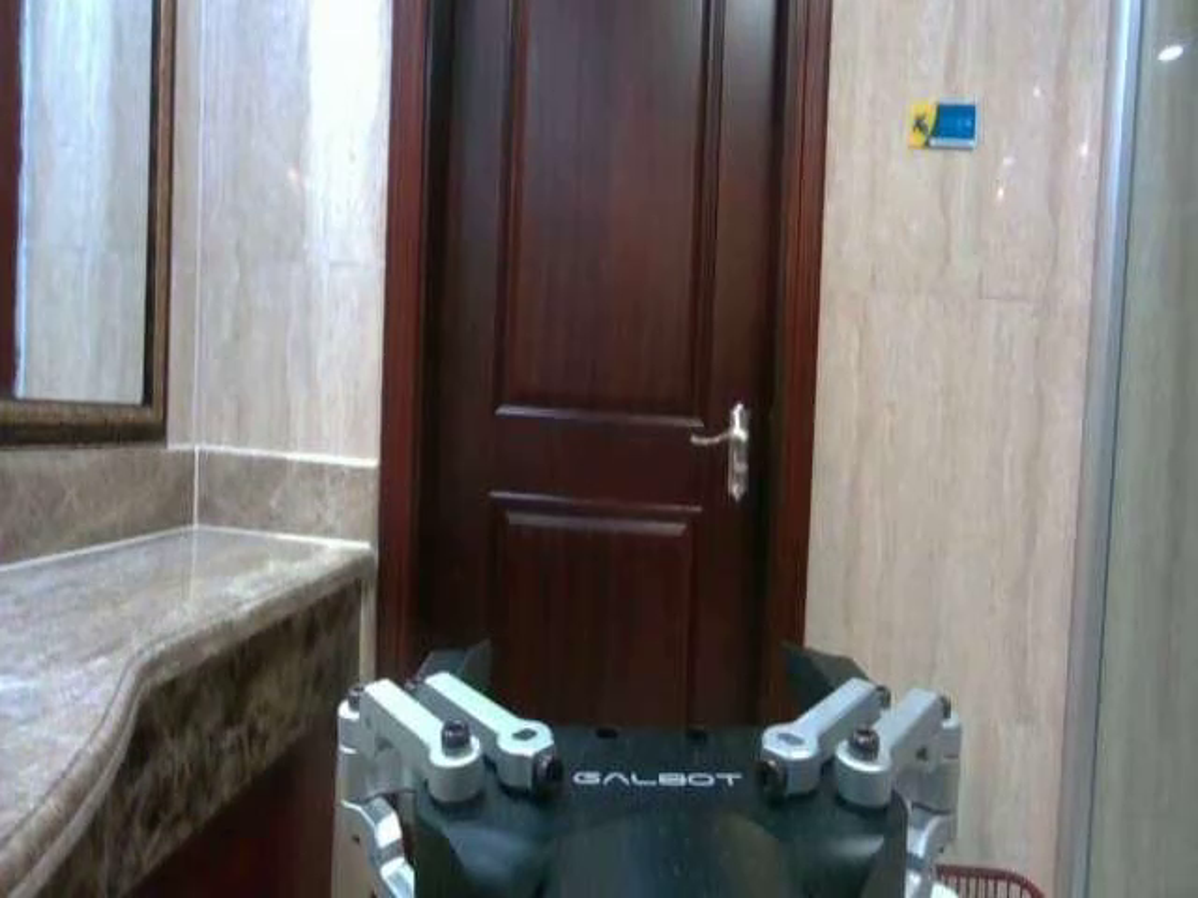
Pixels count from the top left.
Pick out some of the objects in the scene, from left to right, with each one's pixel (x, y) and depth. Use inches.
1. framed mirror: [87, 86]; 47.3 in
2. brown wooden door: [605, 197]; 51.2 in

